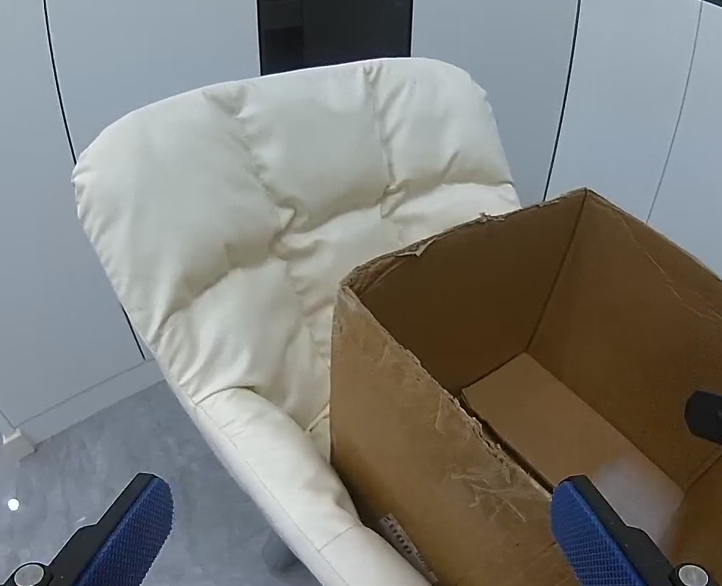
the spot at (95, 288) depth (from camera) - 32 inches
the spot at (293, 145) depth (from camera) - 17 inches
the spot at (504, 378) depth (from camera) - 19 inches
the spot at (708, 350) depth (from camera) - 13 inches
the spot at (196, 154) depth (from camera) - 14 inches
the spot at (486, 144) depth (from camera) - 21 inches
